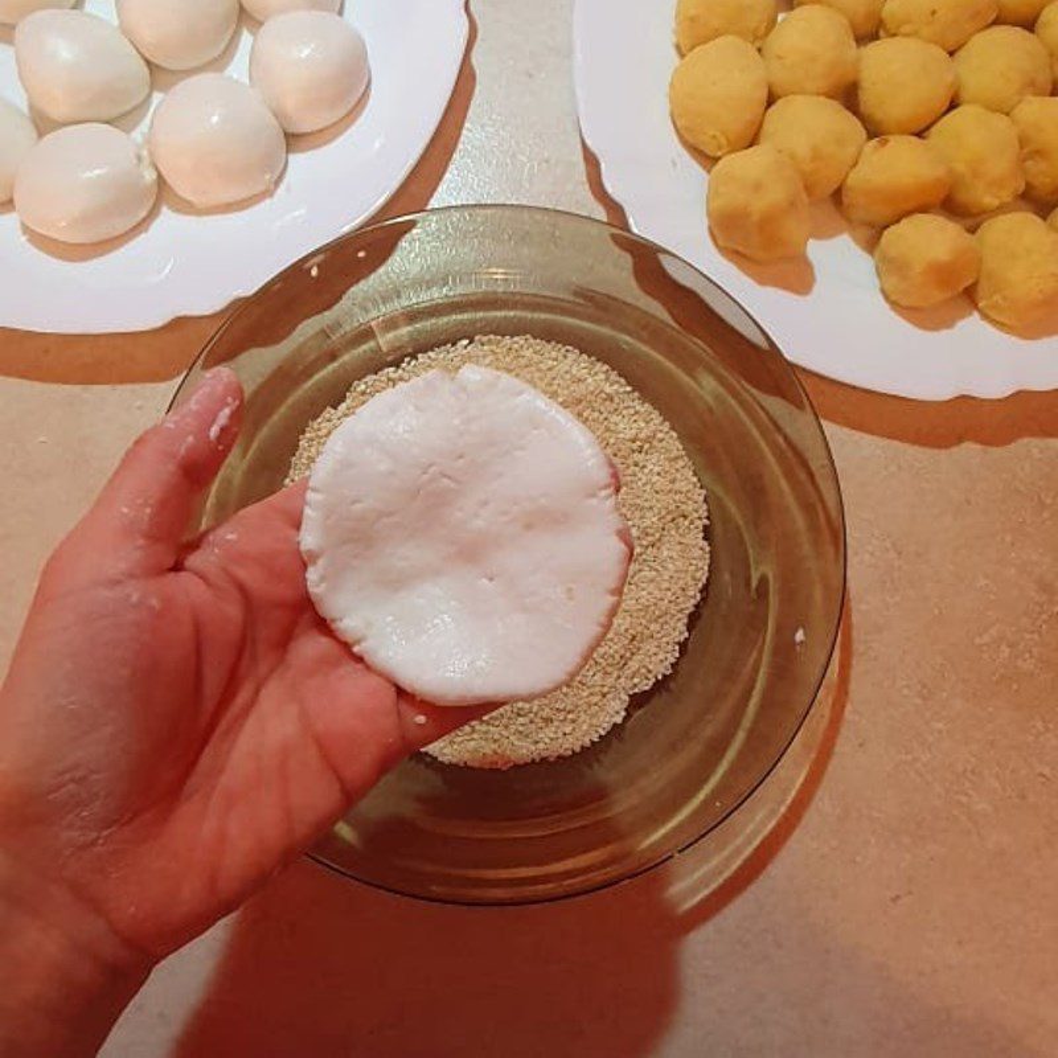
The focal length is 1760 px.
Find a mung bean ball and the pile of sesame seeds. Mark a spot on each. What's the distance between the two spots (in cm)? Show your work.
Mung bean ball: pixel (720, 95), depth ≈ 51.3 cm
Pile of sesame seeds: pixel (650, 523), depth ≈ 49.8 cm
Gap in the image plane ≈ 12.6 cm
Depth gap = 51.3 - 49.8 = 1.5 cm
Straight-line distance = √(gap in the image plane² + depth gap²) = √(12.6² + 1.5²) = 12.7 cm
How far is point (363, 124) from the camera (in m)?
0.535
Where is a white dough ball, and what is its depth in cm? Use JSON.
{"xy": [85, 184], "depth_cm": 50.9}
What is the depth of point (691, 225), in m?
0.521
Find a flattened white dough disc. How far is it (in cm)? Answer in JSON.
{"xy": [466, 537], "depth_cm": 45.4}
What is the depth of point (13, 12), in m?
0.535
